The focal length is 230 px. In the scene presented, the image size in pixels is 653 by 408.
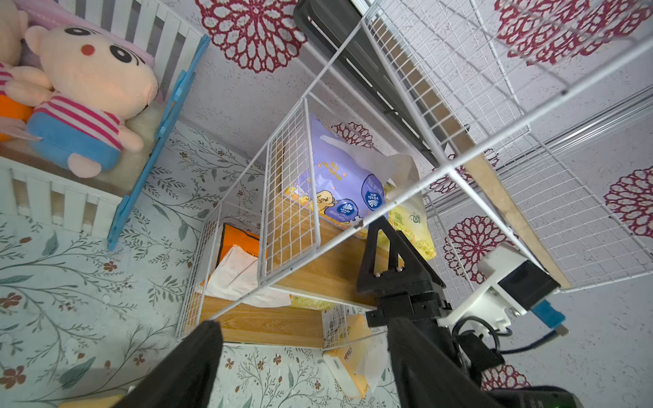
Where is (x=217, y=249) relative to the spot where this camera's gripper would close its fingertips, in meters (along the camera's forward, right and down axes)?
(0.253, -0.141, 0.017)

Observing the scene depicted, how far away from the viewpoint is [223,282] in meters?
0.335

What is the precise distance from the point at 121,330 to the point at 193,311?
0.280 feet

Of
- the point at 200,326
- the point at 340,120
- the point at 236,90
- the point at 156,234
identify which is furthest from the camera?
the point at 340,120

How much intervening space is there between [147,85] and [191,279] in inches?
11.09

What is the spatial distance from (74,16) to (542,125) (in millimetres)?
1000

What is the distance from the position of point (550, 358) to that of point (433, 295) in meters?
0.656

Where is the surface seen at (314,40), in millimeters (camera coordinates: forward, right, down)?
(359, 7, -239)

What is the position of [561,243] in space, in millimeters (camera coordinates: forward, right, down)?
(602, 663, 103)

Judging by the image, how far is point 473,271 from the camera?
737 millimetres

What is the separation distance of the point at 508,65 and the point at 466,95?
0.084 m

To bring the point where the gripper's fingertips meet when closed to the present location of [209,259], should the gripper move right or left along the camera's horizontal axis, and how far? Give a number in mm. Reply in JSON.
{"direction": "left", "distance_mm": 151}

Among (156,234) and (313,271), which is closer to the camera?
(313,271)

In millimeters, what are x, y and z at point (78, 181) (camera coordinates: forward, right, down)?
(291, -297, -25)

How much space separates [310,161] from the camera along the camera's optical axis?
229 mm

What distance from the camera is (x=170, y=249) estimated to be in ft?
1.279

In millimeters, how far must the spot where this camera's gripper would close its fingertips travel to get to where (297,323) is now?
408

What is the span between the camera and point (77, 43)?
262 mm

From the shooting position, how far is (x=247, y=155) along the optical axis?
618mm

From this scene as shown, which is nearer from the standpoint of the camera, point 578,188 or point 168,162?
point 168,162

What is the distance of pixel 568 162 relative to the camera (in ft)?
2.137

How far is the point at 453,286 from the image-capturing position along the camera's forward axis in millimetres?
763

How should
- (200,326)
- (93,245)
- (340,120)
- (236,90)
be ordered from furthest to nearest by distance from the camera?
(340,120)
(236,90)
(93,245)
(200,326)

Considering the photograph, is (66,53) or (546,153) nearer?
(66,53)

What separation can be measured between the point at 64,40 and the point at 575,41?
2.780 feet

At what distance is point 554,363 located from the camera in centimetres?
55.0

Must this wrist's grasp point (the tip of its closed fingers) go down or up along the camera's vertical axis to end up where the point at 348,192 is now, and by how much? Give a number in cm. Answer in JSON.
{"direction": "up", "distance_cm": 6.1}
